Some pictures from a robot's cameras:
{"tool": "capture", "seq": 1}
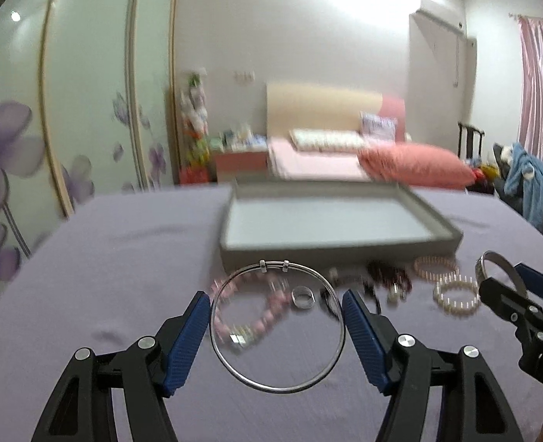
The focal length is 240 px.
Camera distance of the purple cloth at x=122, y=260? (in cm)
I'd estimate 27.1 centimetres.
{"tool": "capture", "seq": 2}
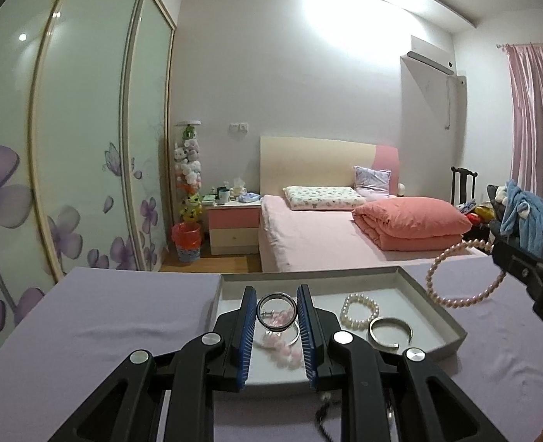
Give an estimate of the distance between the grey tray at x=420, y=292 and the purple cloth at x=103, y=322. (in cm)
50.9 centimetres or so.
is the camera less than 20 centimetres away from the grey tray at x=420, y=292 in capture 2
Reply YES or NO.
NO
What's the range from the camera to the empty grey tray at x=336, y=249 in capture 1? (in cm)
Its depth is about 23.4 centimetres.
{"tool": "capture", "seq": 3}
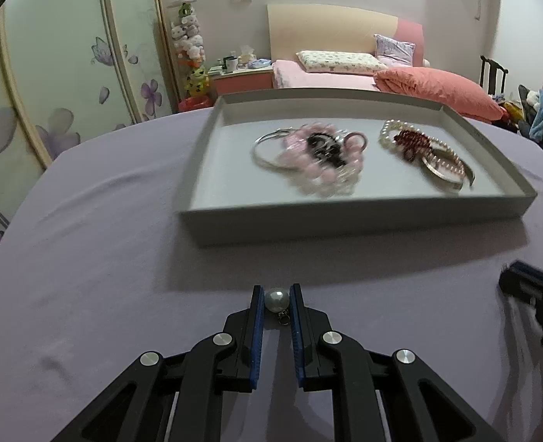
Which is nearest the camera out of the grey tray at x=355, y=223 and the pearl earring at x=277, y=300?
The pearl earring.
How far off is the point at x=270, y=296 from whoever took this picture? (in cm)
Depth: 11.7 centimetres.
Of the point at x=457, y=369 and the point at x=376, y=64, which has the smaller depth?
The point at x=457, y=369 is nearer the lens.
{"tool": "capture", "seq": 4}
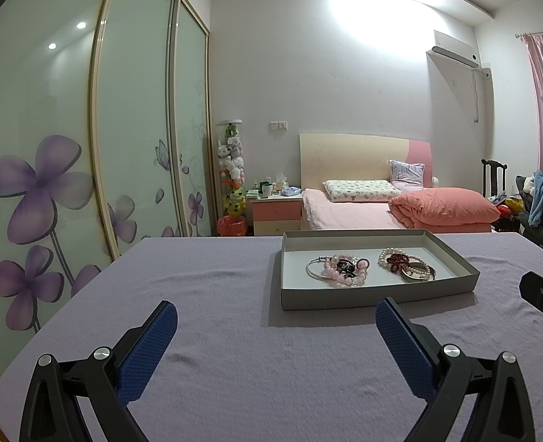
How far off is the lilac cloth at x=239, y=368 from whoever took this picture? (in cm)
The lilac cloth at x=239, y=368 sits about 21.1 centimetres away.
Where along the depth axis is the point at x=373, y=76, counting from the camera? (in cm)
About 199.1 centimetres from the camera.
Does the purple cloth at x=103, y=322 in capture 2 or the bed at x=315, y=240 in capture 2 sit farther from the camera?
Looks like the bed.
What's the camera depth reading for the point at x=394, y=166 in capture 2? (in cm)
Roughly 226.1 centimetres from the viewpoint.
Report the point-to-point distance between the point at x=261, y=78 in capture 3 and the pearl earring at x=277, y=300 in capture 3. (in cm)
About 185.5 centimetres, straight-line.
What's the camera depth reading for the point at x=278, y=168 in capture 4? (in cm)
The point at x=278, y=168 in capture 4 sits about 234.4 centimetres away.
